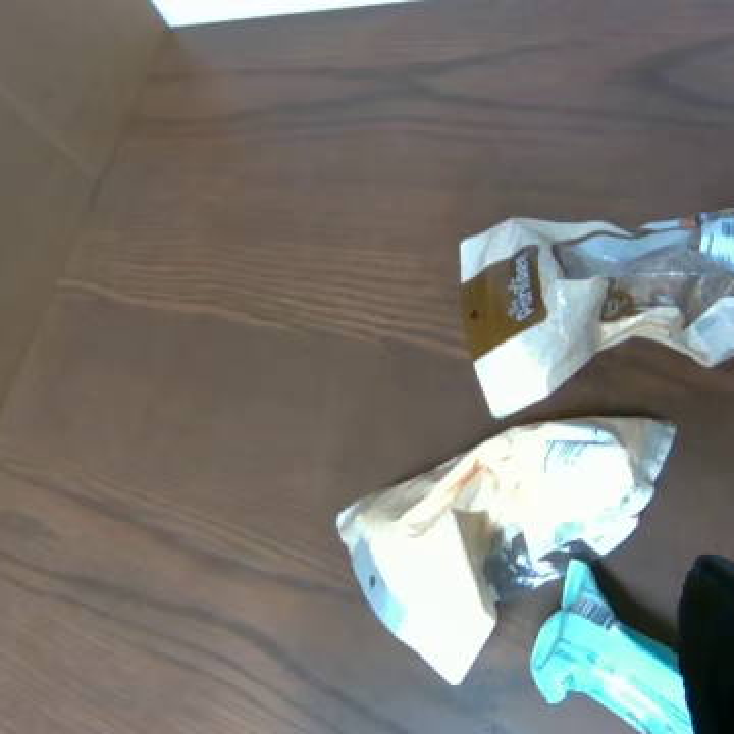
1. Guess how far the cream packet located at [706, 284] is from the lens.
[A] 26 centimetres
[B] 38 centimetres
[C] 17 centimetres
[B] 38 centimetres
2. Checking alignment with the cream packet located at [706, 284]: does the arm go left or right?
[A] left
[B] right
[B] right
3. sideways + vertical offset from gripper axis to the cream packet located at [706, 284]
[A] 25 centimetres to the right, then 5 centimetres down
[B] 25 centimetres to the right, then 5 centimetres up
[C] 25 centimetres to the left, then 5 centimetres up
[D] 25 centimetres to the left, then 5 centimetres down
[A] 25 centimetres to the right, then 5 centimetres down
